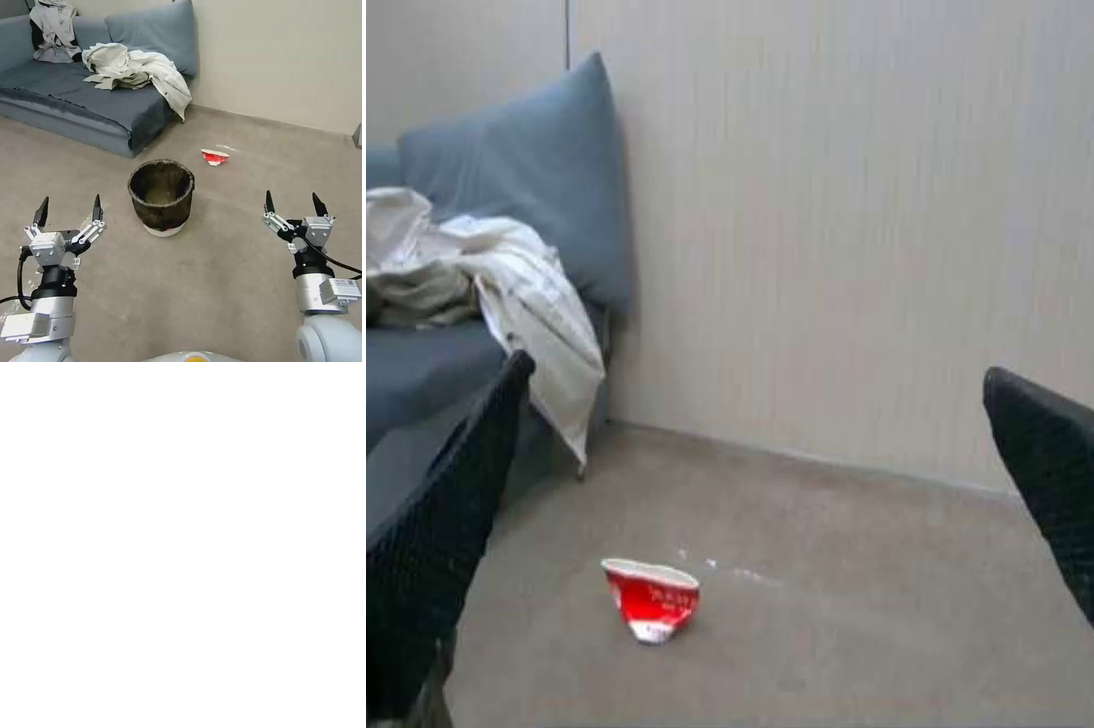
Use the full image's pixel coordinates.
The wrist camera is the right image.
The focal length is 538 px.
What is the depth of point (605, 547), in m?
1.004
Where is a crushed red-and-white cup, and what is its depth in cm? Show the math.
Location: (654, 600)
Edge pixels: (613, 598), (696, 610)
Apparent size = √((696 - 613)² + (610 - 598)²) = 84 px
True size ≈ 13.1 cm
Distance from the camera = focal length · true size / apparent size = 538 · 13.1 / 84 = 83.9 cm
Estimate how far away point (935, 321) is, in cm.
115.4
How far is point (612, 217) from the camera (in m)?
1.267
